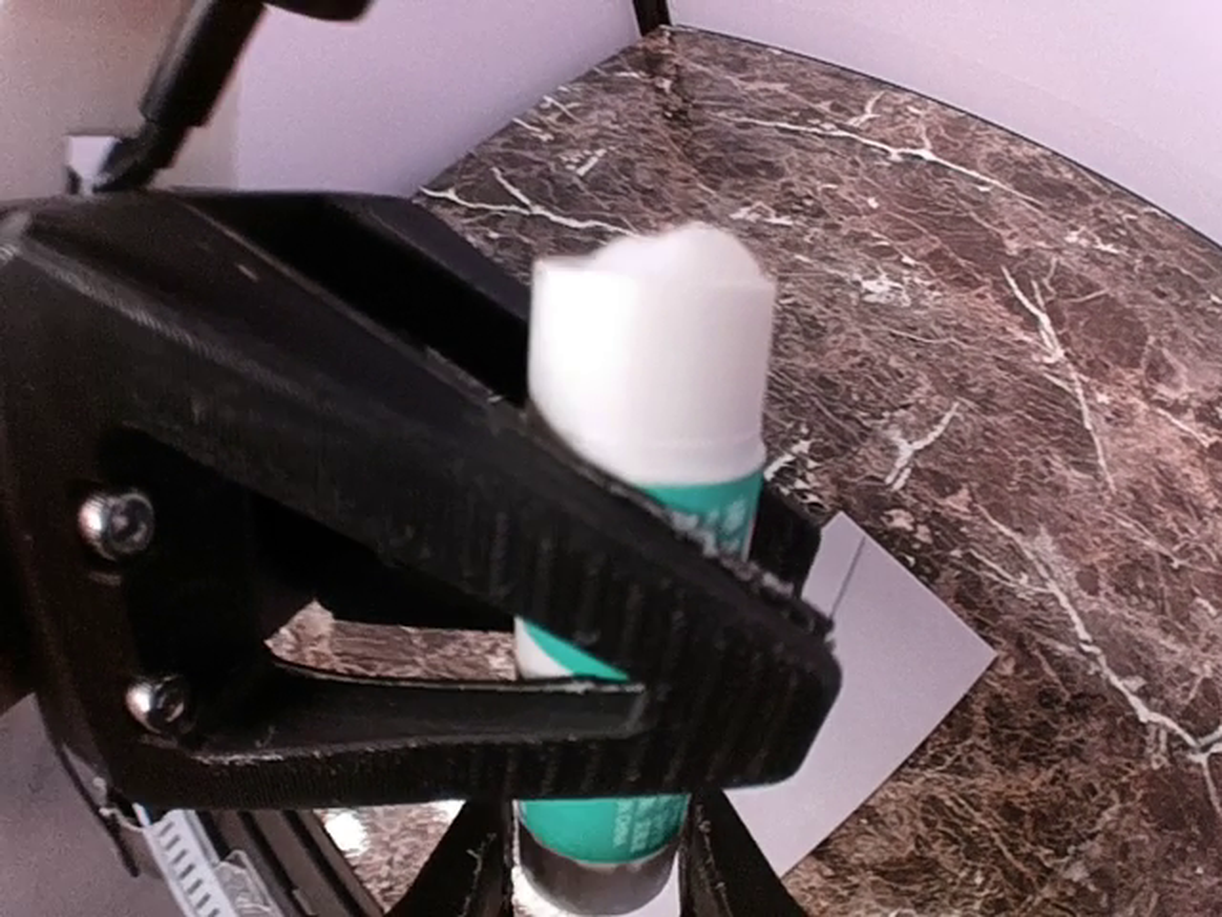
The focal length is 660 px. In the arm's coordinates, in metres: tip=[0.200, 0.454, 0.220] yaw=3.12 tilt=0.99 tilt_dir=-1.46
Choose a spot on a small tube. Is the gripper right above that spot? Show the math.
Small tube: at (652, 329)
Spot straight below the gripper: (595, 792)
Gap right in the picture ~ 0.018 m
Gap up in the picture ~ 0.032 m
Picture right, in the arm's axes = (cos(yaw), sin(yaw)) = (cos(3.12), sin(3.12)) = (-1.000, 0.022)
Picture up, in the arm's axes = (-sin(yaw), cos(yaw)) = (-0.022, -1.000)
Move = gap right * picture right + gap up * picture up = 0.018 * (-1.000, 0.022) + 0.032 * (-0.022, -1.000) = (-0.019, -0.032) m
New position = tip + move = (0.200, 0.454) + (-0.019, -0.032) = (0.181, 0.422) m
Length of the move = sqrt((-0.019)**2 + (-0.032)**2) = 0.037 m
Lined up (within 0.02 m)? 0.037 >= 0.02, so no
